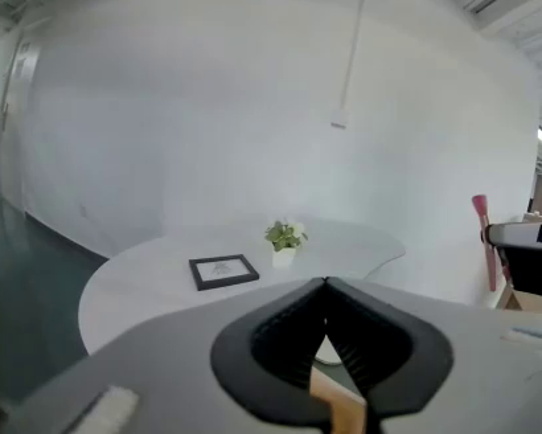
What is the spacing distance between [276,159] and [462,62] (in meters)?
1.515

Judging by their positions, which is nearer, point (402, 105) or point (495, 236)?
point (495, 236)

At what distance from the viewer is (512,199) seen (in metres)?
0.901

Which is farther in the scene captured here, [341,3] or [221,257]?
[341,3]

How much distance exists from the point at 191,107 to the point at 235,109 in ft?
0.930

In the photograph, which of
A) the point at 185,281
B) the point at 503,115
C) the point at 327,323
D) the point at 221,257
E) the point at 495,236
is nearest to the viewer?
the point at 327,323

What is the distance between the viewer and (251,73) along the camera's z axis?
0.983 m

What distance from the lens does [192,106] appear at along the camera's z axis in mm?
1082

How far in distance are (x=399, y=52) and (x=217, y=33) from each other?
1.161 metres

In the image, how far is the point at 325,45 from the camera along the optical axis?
87.0 cm

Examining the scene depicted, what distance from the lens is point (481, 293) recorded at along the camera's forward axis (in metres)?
1.167

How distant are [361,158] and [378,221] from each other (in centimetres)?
41.4

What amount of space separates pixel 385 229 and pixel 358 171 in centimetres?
41.8

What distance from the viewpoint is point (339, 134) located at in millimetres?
1005

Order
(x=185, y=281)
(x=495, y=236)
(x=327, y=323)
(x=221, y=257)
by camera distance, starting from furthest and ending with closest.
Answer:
1. (x=221, y=257)
2. (x=185, y=281)
3. (x=495, y=236)
4. (x=327, y=323)

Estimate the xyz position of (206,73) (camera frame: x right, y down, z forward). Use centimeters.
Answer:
(-42.6, -81.8, 101.7)

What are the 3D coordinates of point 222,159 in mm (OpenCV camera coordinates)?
(-286, -322, 1140)

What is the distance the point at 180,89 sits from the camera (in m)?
1.064

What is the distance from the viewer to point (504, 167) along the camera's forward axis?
0.849m

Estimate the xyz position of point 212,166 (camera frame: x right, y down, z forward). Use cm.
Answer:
(-34.9, -28.6, 115.9)

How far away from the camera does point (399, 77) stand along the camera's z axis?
84.5cm

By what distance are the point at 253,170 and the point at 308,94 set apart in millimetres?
535

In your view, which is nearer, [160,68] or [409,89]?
[409,89]
